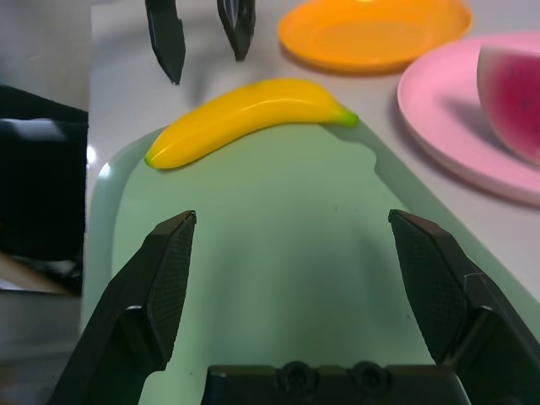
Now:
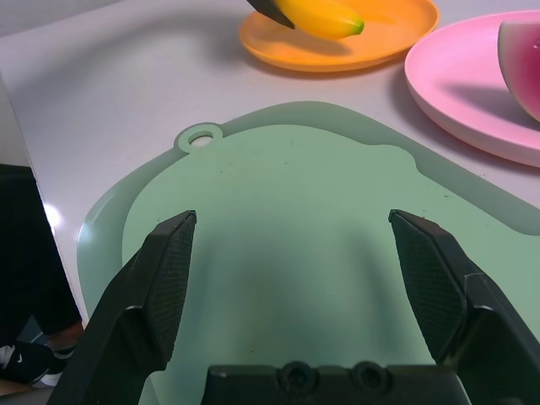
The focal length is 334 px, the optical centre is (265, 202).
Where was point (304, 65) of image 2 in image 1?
[324, 63]
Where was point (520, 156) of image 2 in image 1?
[465, 174]
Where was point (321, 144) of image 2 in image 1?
[307, 136]
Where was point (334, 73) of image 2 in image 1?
[350, 74]
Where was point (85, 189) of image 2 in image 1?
[119, 143]
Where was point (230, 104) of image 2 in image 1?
hidden
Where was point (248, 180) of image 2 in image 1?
[236, 156]
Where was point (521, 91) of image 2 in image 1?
[494, 115]
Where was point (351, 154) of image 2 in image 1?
[327, 149]
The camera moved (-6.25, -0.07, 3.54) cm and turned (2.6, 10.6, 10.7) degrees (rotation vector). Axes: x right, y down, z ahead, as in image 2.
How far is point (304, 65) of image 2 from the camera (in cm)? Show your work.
Match in image 1: (324, 63)
Lens distortion: small
With the camera's turn undone = (324, 63) rotated by (-2.6, -10.6, -10.7) degrees = (237, 79)
Disparity in x = 237 - 304 = -67 px
Pixels from centre = 237 - 265 = -28 px
Depth = (focal length · move right - pixels from centre · move ahead) / disparity = (334 · (-6.25) - (-28) · 3.54) / (-67) = (-2087.5 - (-99.12)) / (-67) = -1988.38 / (-67) = 29.7 cm
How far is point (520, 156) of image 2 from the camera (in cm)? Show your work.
Match in image 1: (465, 174)
Lens distortion: small
With the camera's turn undone = (465, 174) rotated by (-2.6, -10.6, -10.7) degrees = (382, 163)
Disparity in x = 382 - 520 = -138 px
Pixels from centre = 382 - 265 = 117 px
Depth = (focal length · move right - pixels from centre · move ahead) / disparity = (334 · (-6.25) - 117 · 3.54) / (-138) = (-2087.5 - 414.18) / (-138) = -2501.68 / (-138) = 18.1 cm
